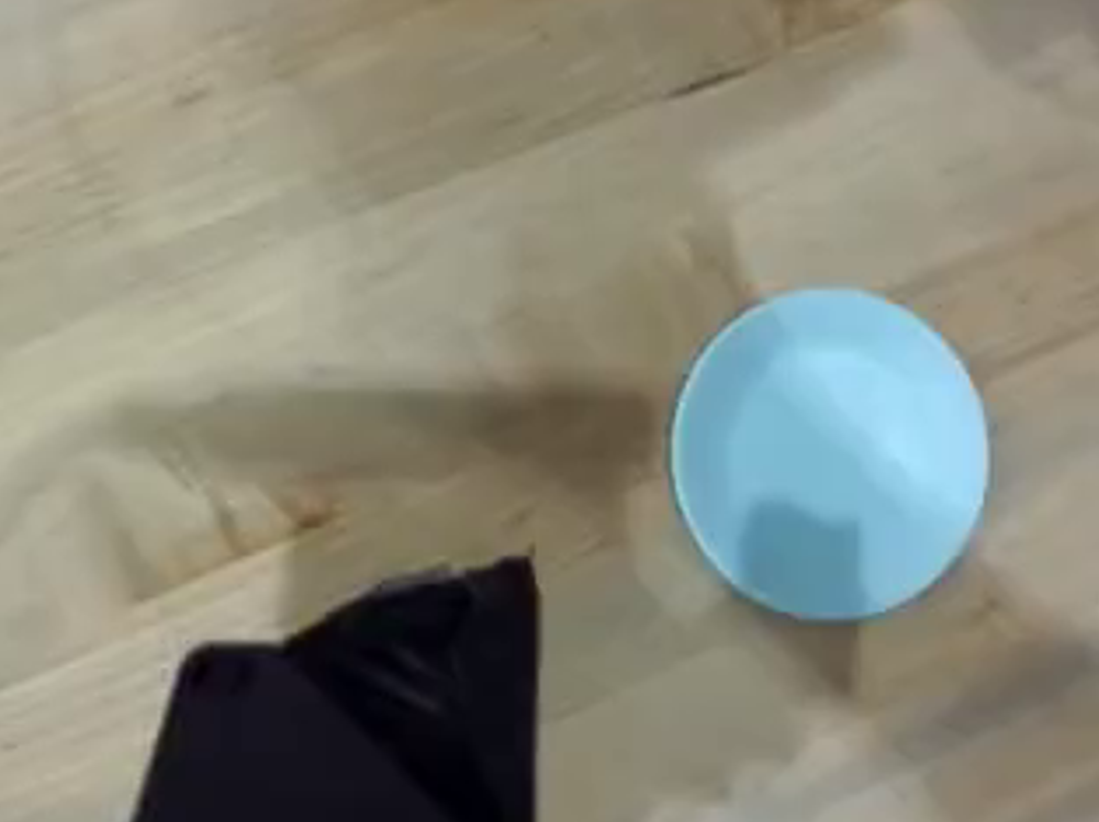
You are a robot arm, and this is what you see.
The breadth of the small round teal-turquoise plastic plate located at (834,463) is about 11 cm.
